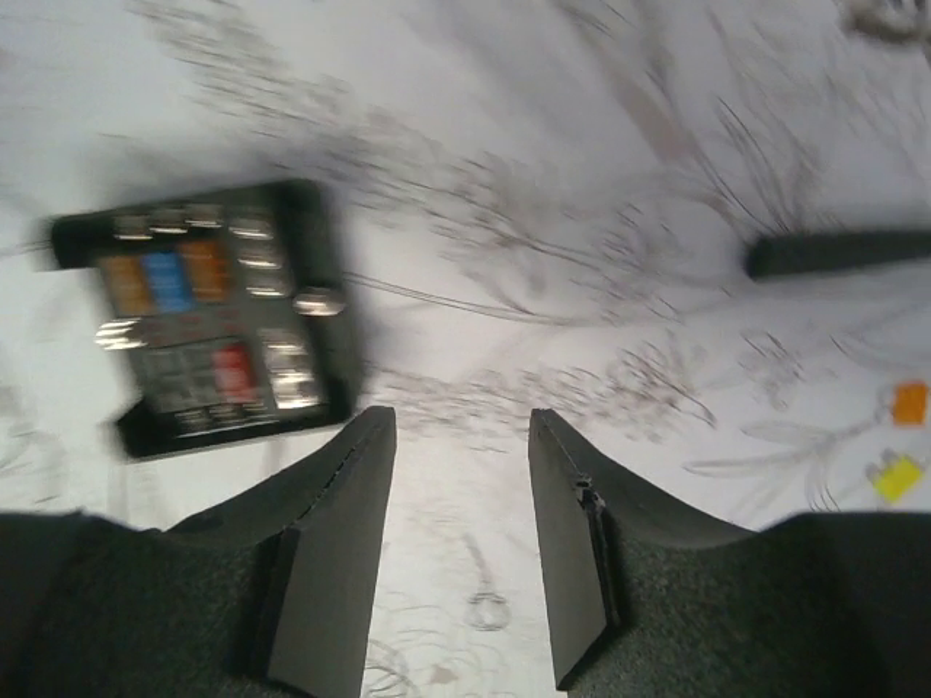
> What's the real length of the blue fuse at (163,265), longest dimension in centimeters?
1.9
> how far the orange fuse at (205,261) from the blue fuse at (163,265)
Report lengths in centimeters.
1.3
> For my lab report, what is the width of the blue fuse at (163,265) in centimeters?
1.2
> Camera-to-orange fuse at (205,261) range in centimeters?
18.3
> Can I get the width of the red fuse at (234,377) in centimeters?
1.3
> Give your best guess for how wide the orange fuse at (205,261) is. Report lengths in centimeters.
1.2
